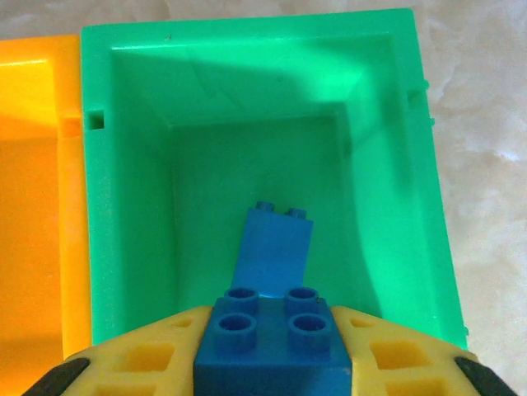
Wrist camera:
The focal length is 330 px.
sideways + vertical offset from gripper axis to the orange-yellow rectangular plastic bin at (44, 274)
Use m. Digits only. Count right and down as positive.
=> [-0.122, 0.041]
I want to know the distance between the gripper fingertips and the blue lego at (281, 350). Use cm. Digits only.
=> 2.7
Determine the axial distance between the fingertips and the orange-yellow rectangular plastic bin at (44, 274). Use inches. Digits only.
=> 2.9
